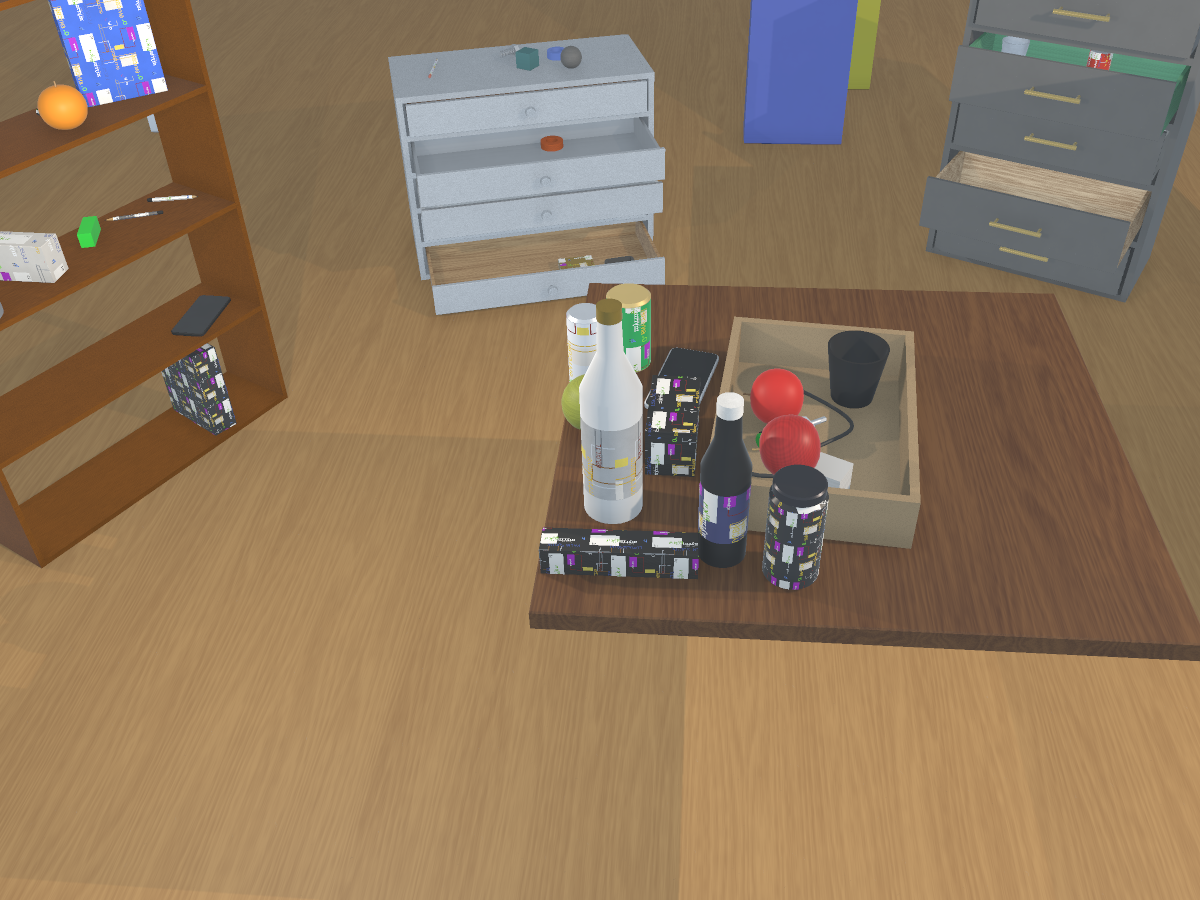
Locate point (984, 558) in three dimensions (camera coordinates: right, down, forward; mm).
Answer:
(468, 132, 1360)

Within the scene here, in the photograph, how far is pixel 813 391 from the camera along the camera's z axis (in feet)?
5.353

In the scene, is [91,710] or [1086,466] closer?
[1086,466]

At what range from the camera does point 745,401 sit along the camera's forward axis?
1617 mm

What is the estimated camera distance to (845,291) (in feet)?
6.080

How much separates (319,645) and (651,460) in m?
0.922

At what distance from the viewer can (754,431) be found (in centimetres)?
156.1

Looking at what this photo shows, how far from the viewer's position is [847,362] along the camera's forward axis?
5.050ft

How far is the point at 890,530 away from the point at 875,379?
28.3cm

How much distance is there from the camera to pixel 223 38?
4.774m

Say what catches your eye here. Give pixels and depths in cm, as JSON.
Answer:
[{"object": "bottle", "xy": [725, 488], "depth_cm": 127.8}, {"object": "can", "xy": [635, 322], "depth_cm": 162.3}]

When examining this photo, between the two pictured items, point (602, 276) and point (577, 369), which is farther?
point (602, 276)

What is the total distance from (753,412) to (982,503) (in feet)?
1.066

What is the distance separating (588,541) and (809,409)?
43.9 cm

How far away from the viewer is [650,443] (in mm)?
1464

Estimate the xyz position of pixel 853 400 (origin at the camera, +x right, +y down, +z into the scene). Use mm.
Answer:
(360, -70, 1586)

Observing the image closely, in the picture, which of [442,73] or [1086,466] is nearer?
[1086,466]

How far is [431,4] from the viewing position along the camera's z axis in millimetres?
5067
